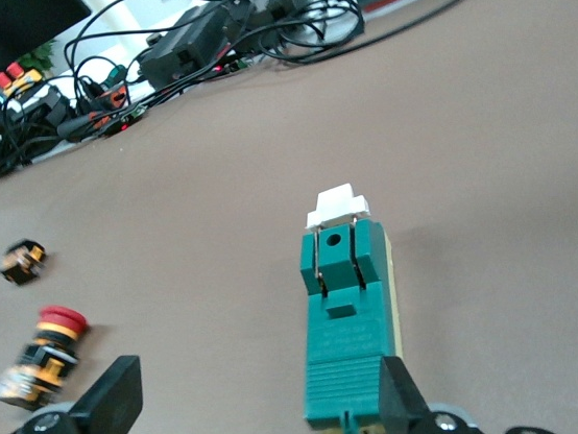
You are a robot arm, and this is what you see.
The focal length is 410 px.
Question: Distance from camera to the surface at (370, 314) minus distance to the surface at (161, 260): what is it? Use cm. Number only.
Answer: -17.2

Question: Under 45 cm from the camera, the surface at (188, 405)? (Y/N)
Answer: Y

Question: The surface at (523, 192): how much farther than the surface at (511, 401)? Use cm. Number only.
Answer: 7.4

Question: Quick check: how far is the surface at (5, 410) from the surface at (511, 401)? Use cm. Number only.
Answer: 37.0

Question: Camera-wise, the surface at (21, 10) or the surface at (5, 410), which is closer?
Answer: surface at (5, 410)

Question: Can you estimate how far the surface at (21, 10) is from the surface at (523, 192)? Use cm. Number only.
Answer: 86.9

